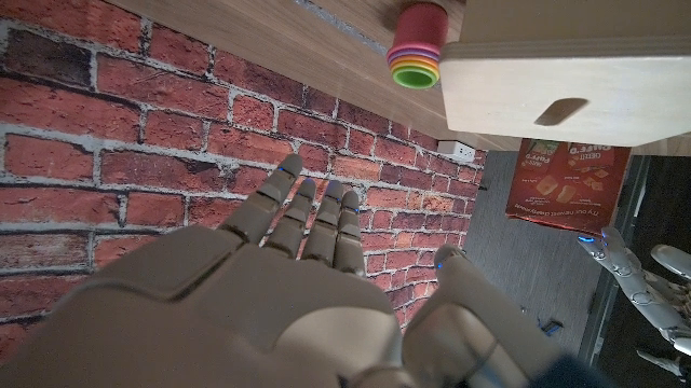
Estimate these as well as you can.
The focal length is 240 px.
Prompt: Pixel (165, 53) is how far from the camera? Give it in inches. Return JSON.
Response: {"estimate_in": 16.4}

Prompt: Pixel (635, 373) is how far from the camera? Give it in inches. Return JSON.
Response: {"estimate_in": 56.3}

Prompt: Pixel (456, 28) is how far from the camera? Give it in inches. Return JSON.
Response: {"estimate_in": 10.4}

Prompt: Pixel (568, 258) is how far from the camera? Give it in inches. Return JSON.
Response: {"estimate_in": 65.9}

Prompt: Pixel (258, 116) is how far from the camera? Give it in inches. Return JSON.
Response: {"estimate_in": 20.7}

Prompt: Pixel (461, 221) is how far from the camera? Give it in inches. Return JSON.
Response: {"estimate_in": 42.7}

